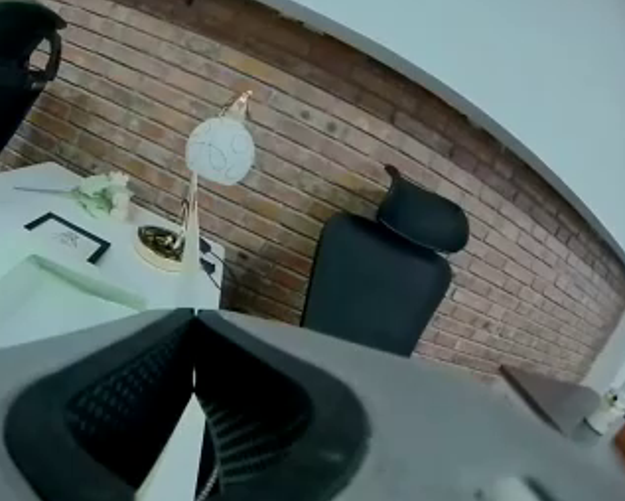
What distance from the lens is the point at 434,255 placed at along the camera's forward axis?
90.6cm

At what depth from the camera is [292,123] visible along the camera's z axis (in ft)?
2.55

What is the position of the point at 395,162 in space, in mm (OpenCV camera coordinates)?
(255, -247, 898)

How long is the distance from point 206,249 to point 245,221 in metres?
0.19

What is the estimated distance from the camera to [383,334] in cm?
86.7

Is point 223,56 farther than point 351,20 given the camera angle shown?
Yes

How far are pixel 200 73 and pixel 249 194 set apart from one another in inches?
14.59

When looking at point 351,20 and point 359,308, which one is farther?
point 359,308

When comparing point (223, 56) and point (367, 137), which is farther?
point (367, 137)

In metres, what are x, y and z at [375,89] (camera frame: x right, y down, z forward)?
(0.204, -0.437, 0.798)

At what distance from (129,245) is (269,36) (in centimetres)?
65.5

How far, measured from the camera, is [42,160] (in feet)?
2.04

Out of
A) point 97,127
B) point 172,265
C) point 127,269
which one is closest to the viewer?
point 127,269

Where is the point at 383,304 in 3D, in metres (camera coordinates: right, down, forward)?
(0.185, 0.142, 0.838)

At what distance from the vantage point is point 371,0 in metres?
0.59

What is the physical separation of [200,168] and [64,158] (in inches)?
22.42

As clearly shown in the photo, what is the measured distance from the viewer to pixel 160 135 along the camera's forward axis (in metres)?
0.70

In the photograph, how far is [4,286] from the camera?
0.764 ft

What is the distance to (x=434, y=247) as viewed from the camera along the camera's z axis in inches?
33.24

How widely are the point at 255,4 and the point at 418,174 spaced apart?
2.275ft

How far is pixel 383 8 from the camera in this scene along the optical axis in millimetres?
603

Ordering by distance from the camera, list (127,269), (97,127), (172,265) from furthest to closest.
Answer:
(97,127) → (172,265) → (127,269)

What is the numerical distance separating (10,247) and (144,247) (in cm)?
28.8
